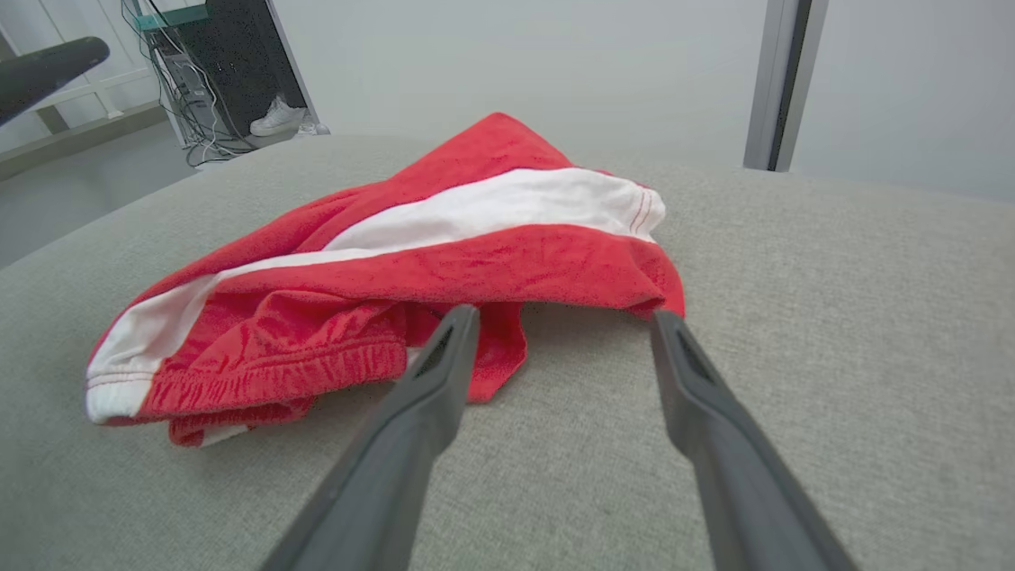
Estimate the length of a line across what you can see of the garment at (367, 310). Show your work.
Physical span ~ 23.4 cm
Opposite edges: (114, 424), (646, 187)
Span in pixels = sqrt((646 - 114)**2 + (424 - 187)**2) = 582 px
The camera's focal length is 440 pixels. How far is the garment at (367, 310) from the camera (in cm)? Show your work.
Distance from the camera = focal length * physical span / span in pixels = 440 * 23.4 / 582 = 17.7 cm
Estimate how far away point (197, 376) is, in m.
0.15
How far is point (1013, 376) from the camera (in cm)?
17.8
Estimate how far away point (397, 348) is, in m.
0.17
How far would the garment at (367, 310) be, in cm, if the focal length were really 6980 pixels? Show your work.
Distance from the camera = focal length * physical span / span in pixels = 6980 * 23.4 / 582 = 280.6 cm
